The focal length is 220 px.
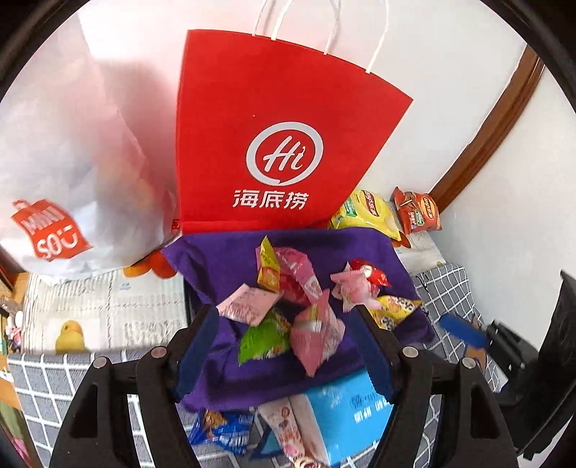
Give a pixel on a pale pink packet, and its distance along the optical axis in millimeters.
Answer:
[248, 304], 229 millimeters

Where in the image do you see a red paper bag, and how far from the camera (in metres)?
(274, 144), 0.203 metres

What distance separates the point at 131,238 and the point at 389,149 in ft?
1.552

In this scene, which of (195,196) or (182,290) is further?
(182,290)

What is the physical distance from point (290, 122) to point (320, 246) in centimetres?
20.4

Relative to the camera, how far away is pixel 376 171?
43.7cm

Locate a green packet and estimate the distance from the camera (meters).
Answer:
(265, 338), 0.199 meters

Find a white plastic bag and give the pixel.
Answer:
(72, 144)

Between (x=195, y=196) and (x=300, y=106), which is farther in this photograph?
(x=195, y=196)

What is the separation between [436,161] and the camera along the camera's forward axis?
1.494 ft

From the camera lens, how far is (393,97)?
0.168 meters

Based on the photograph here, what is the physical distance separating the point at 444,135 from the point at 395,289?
39.9 centimetres

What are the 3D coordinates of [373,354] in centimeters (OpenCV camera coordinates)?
(3.6, 4.3, 7.9)

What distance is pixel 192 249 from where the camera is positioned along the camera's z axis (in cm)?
25.7

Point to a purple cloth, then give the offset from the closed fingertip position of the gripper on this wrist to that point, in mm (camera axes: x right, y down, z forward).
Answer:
(223,259), offset (-81, -23, 154)

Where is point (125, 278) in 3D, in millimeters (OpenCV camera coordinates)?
(-211, 36, 234)

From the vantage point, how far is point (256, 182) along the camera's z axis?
240mm

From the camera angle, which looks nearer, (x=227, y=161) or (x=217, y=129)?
(x=217, y=129)

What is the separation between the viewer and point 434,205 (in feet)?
1.736

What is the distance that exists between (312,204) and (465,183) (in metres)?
0.554

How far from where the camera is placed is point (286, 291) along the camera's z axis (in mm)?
241

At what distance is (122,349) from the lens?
0.585ft
